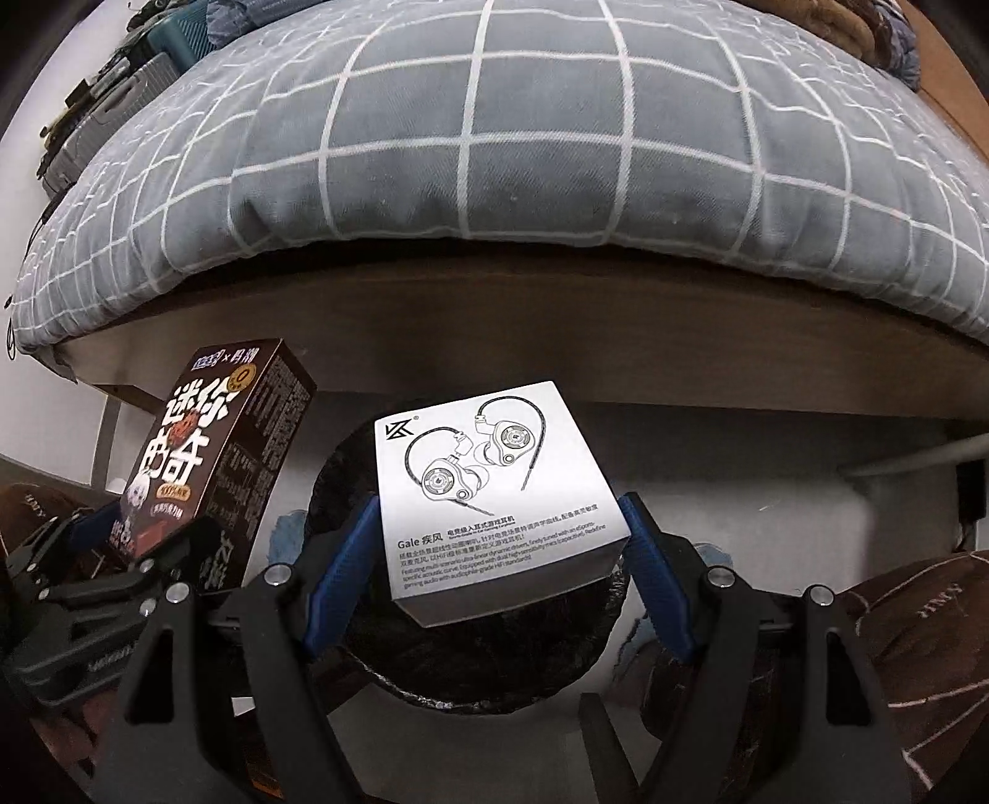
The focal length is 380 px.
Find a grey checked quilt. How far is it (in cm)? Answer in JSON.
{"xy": [709, 129], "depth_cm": 8.8}
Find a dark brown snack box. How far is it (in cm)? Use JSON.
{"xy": [214, 450], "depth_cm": 14.1}
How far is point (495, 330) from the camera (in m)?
0.220
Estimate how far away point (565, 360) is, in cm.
25.0
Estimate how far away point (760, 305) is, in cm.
16.2
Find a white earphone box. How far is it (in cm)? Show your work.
Pixel: (499, 509)
Edges: (383, 527), (605, 478)
Size in pixels = √((605 − 383)² + (527 − 478)²) = 227 px
Actual size ≈ 6.8 cm
Distance from the camera = focal length × actual size ÷ size in pixels = 380 × 6.8 ÷ 227 = 11.4 cm
